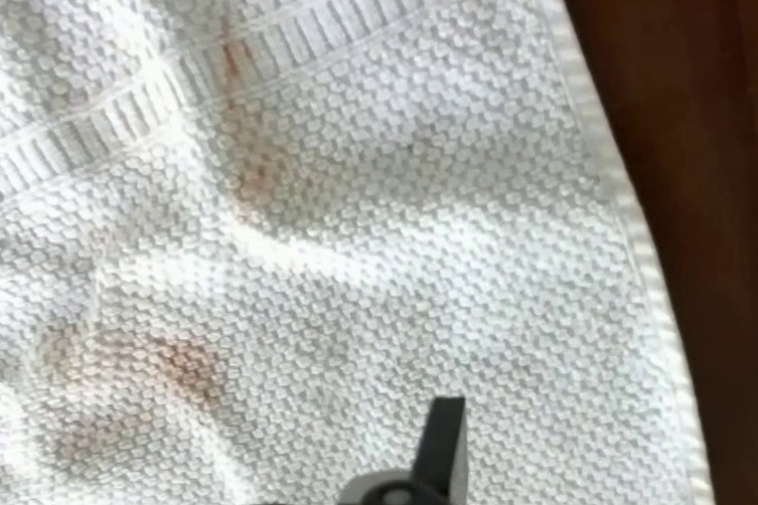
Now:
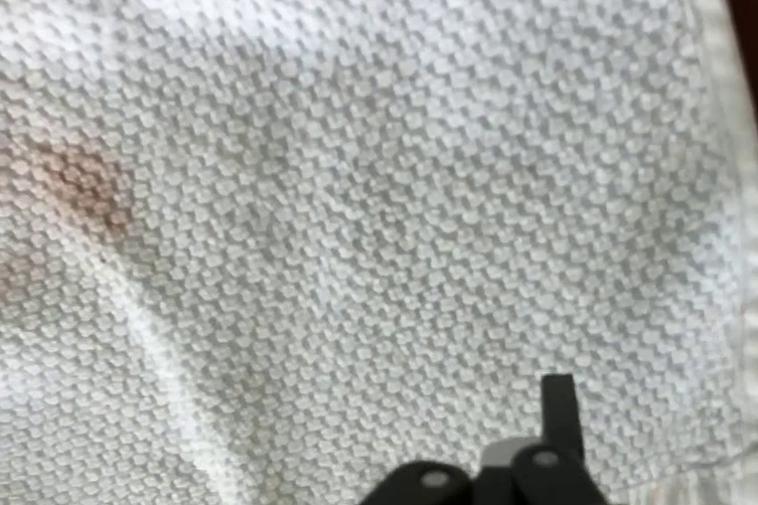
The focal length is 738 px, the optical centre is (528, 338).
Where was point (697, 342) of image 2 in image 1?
[647, 486]
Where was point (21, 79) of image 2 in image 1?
[149, 297]
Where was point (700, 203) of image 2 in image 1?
[645, 395]
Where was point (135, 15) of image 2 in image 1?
[241, 259]
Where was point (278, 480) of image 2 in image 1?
out of view
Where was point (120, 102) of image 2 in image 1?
[222, 313]
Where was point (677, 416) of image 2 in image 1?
out of view
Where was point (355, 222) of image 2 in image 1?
[396, 401]
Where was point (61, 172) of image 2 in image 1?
[172, 358]
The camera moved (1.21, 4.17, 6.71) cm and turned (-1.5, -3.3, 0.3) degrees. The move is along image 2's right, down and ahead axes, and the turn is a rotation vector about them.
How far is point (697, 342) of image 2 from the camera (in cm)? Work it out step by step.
Same point in image 1: (647, 486)
Lens distortion: small
Corrected for the turn = (647, 486) rotated by (1.5, 3.3, -0.3) degrees = (691, 467)
Parallax in y = 467 - 342 = 125 px
Pixels from centre = 467 - 338 = 129 px
Depth = (focal length * move down - pixels from centre * move ahead) / parallax = (738 * 4.17 - 129 * 6.71) / 125 = (3077.46 - 865.59) / 125 = 2211.87 / 125 = 17.7 cm
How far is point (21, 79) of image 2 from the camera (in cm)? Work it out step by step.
Same point in image 1: (149, 297)
Lens distortion: small
Corrected for the turn = (149, 297) rotated by (1.5, 3.3, -0.3) degrees = (200, 281)
Parallax in y = 281 - 79 = 202 px
Pixels from centre = 281 - 338 = -57 px
Depth = (focal length * move down - pixels from centre * move ahead) / parallax = (738 * 4.17 - (-57) * 6.71) / 202 = (3077.46 - (-382.47)) / 202 = 3459.93 / 202 = 17.1 cm
